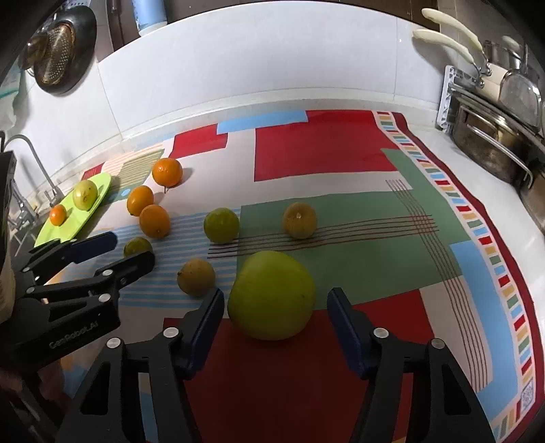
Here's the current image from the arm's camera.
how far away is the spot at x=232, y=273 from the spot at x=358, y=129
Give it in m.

approximately 0.292 meters

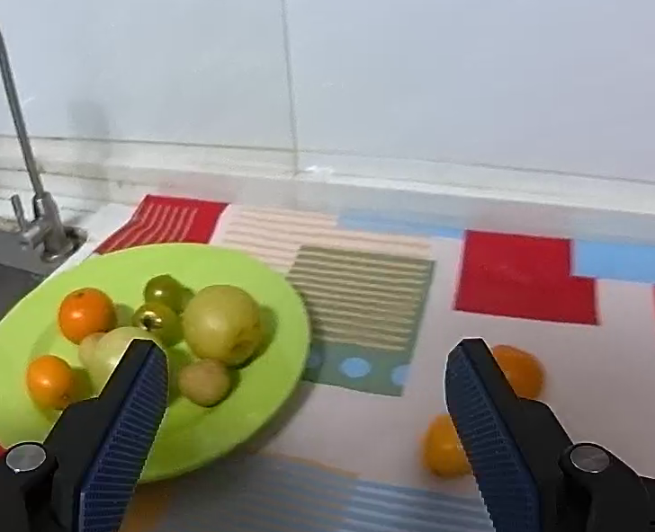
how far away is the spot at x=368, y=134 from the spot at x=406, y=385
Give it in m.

approximately 0.206 meters

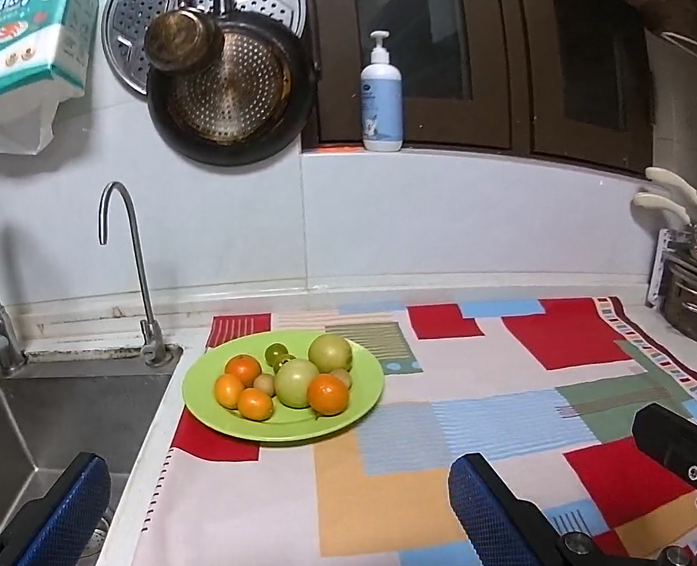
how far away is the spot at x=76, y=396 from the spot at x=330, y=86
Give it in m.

approximately 0.600 meters

